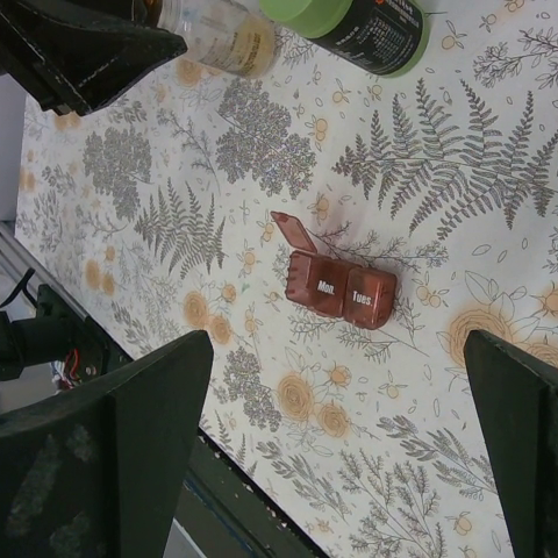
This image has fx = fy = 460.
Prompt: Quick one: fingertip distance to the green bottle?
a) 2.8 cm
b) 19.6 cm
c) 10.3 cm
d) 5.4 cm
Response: b) 19.6 cm

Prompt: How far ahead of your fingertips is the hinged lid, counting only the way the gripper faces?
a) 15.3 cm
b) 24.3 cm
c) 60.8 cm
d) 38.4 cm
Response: a) 15.3 cm

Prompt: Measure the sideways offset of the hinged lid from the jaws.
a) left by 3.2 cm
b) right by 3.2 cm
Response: a) left by 3.2 cm

